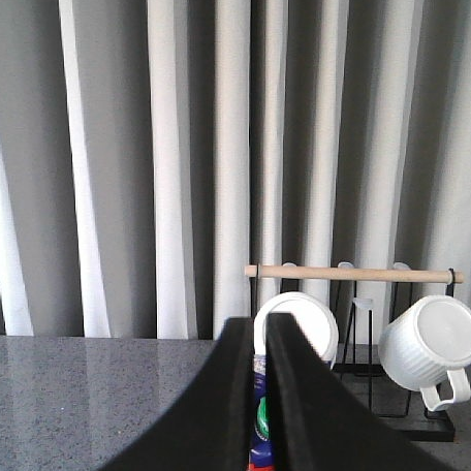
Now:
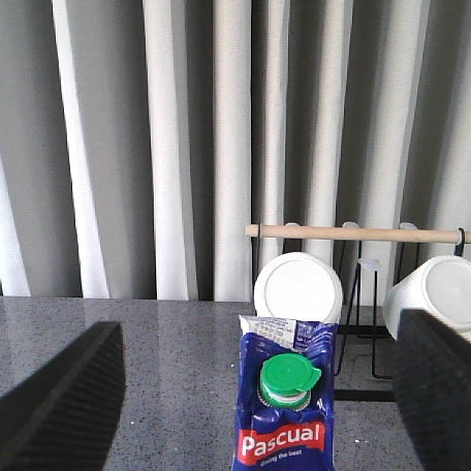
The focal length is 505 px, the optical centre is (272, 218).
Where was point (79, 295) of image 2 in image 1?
[80, 334]
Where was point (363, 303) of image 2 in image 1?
[358, 341]
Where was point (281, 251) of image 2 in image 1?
[279, 289]
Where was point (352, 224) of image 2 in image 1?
[347, 264]
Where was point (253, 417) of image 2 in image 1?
[251, 452]
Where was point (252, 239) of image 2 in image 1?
[251, 279]
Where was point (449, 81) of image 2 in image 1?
[438, 128]
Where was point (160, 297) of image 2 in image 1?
[160, 335]
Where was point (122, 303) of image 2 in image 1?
[123, 342]
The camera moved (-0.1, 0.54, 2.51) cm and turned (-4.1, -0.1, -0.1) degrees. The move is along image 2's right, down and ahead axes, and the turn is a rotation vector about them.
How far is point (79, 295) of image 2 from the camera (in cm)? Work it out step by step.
In image 1: (80, 334)
Lens distortion: small
Without the rotation = (80, 334) rotated by (4.1, 0.1, 0.1) degrees = (83, 296)
Shift in x = 83 − 79 = 4 px, too small to triangulate
Estimated depth ≈ 76.0 cm
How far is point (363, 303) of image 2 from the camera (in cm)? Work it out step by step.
In image 1: (358, 341)
Lens distortion: small
Without the rotation = (358, 341) rotated by (4.1, 0.1, 0.1) degrees = (357, 303)
Shift in x = 357 − 363 = -6 px, too small to triangulate
Estimated depth ≈ 70.9 cm
